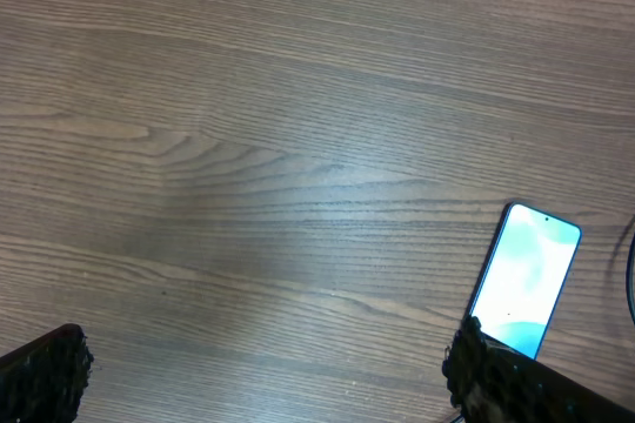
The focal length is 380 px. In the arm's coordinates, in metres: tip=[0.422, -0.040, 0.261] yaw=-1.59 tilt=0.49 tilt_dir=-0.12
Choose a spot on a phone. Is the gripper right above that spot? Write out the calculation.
Phone: pixel (536, 242)
Going straight down, the gripper lands at: (258, 255)
Error right in the picture ≈ 0.265 m
Error up in the picture ≈ 0.015 m
Picture right, in the arm's axes = (cos(yaw), sin(yaw)) = (cos(-1.59), sin(-1.59)) = (-0.019, -1.000)
Picture up, in the arm's axes = (-sin(yaw), cos(yaw)) = (1.000, -0.019)
Move = error right × picture right + error up × picture up = 0.265 × (-0.019, -1.000) + 0.015 × (1.000, -0.019) = (0.010, -0.265) m
Goal = tip + move = (0.422, -0.040) + (0.010, -0.265) = (0.432, -0.305) m
Length of the move = √(0.010² + (-0.265)²) = 0.265 m
Lined up (within 0.02 m)? 0.265 ≥ 0.02, so no
